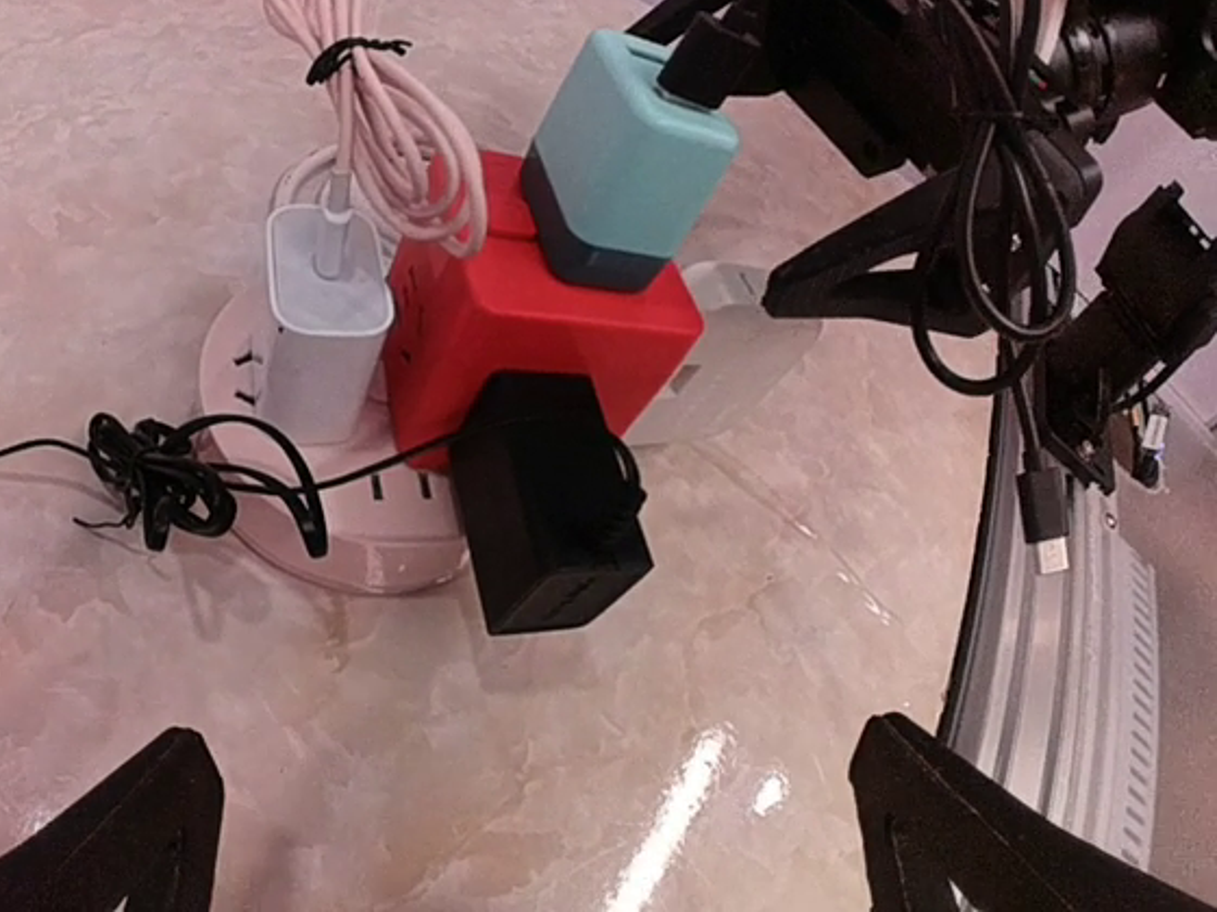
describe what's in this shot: A round white power strip on a glossy table holds a red adapter block and white, teal and black plugs with bundled cables, with black robot parts and hanging cables at the right.
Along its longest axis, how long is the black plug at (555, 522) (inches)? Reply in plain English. 2.3 in end to end.
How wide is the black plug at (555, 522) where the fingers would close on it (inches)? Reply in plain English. About 1.6 in, judging by the image.
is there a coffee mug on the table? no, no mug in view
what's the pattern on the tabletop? marbled, stone-like
